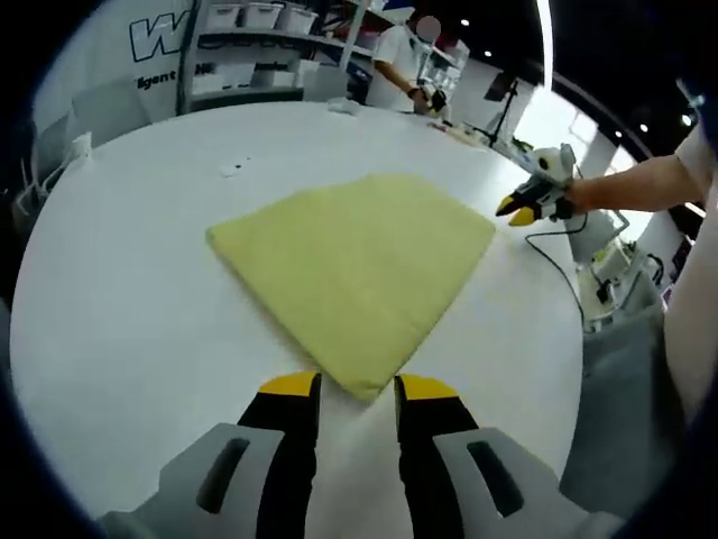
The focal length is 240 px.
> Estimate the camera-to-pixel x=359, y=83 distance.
259.5 cm
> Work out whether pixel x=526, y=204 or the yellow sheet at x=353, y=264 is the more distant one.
Pixel x=526, y=204
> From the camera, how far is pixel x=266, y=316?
17.1 cm
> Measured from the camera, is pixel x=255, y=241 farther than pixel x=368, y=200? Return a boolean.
False
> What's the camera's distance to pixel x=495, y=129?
165.3 cm
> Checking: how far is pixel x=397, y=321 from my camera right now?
19.5 cm
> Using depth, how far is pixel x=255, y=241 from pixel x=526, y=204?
41.4 cm
